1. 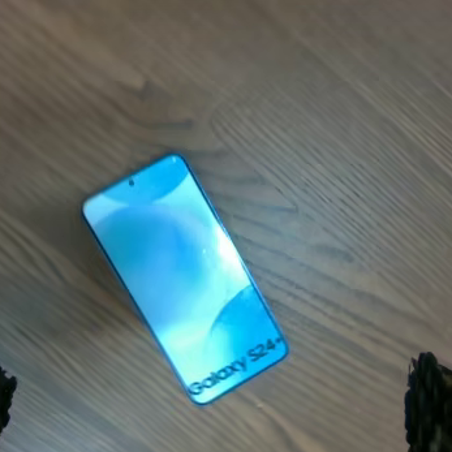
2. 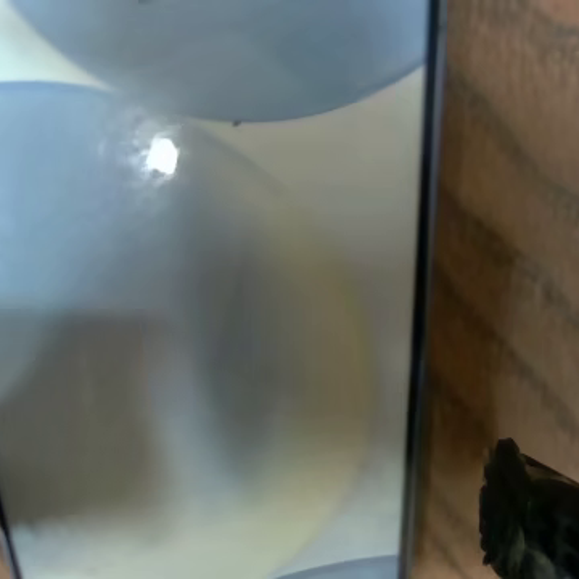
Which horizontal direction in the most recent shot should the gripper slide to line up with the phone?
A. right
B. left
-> B. left
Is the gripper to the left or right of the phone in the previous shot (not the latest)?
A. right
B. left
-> A. right
